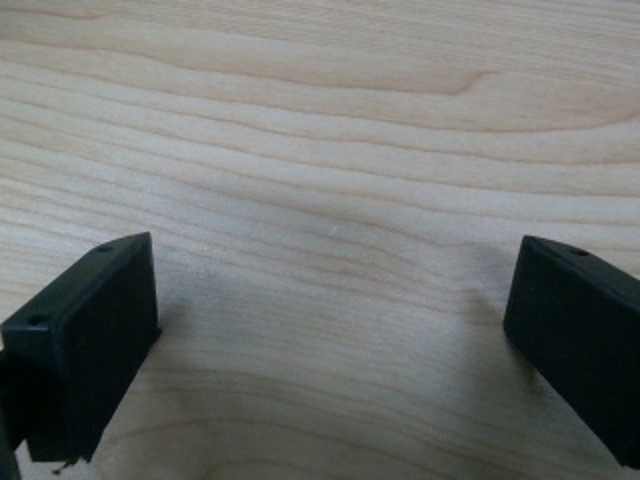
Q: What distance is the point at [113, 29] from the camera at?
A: 5.7 inches, roughly.
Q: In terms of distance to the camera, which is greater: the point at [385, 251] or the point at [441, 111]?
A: The point at [441, 111] sits farther back.
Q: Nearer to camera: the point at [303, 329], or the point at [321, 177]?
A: That would be the point at [303, 329].
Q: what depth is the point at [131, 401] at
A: 3.6 inches, roughly.
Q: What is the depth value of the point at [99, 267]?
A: About 2.8 inches from the camera.
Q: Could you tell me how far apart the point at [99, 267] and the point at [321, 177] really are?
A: Best guess: 2.6 inches.
